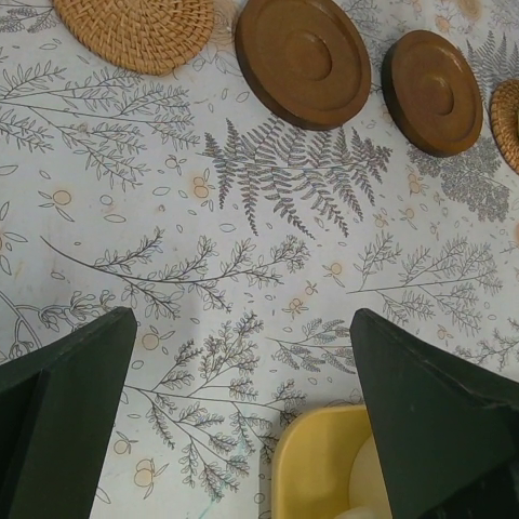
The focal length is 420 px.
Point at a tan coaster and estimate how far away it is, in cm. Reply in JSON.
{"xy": [149, 37], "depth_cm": 25.2}
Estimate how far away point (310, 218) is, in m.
0.287
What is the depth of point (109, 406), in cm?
12.4
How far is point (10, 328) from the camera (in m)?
0.200
